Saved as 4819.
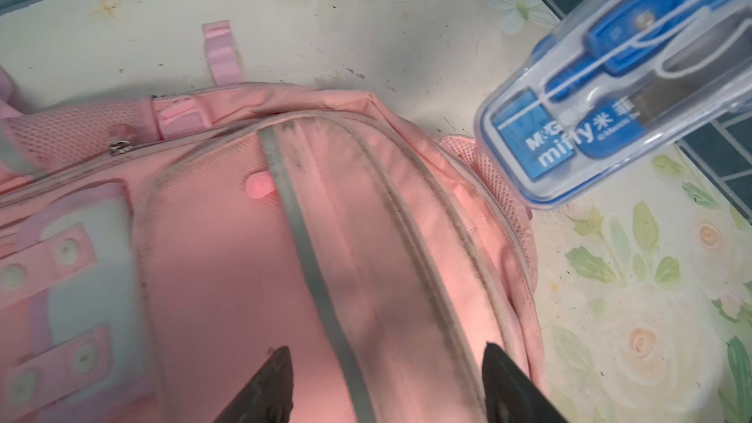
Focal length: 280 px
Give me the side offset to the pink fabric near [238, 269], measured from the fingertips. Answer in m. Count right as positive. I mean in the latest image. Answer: -0.081
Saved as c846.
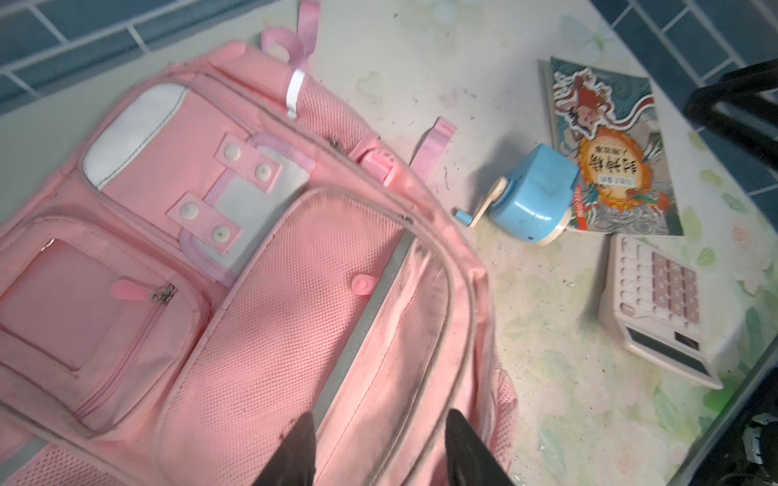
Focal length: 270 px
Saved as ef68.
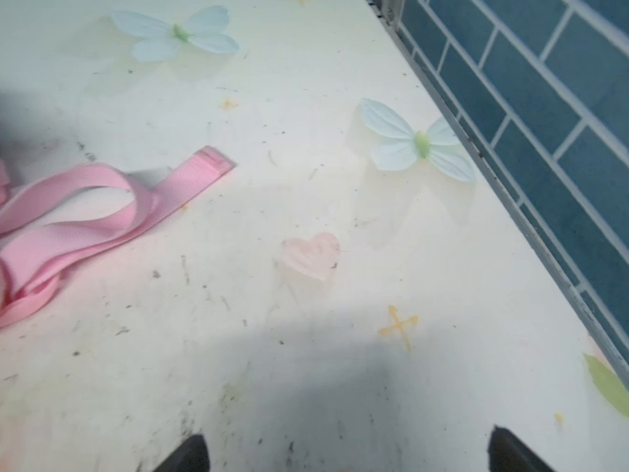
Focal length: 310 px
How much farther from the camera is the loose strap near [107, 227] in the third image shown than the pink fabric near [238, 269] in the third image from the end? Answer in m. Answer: 0.025
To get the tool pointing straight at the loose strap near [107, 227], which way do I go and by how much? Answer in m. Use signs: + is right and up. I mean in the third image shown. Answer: -0.137, 0.026
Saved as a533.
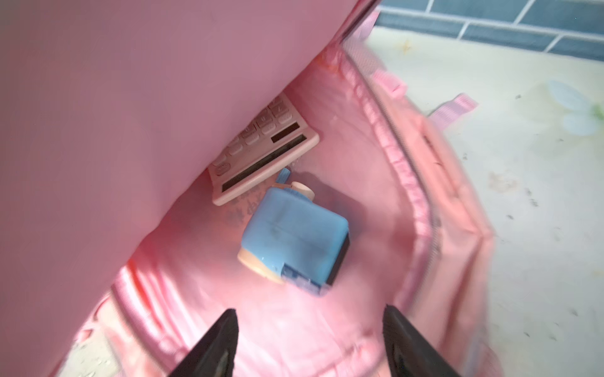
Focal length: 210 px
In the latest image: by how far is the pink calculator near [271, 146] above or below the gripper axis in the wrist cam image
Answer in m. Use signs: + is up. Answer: 0.032
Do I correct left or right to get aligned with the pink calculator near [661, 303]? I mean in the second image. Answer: right
